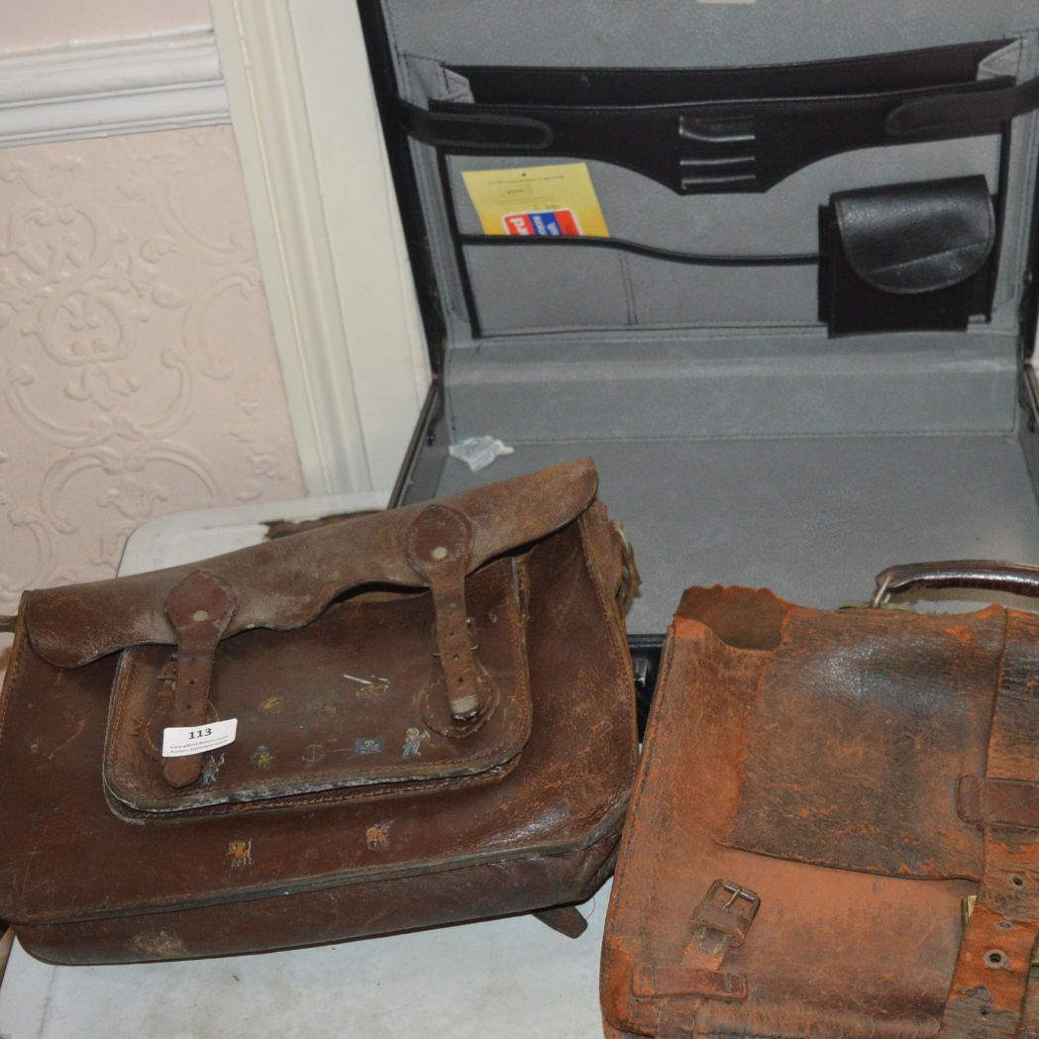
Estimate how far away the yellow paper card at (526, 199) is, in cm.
117.9
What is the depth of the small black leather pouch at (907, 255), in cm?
116.8
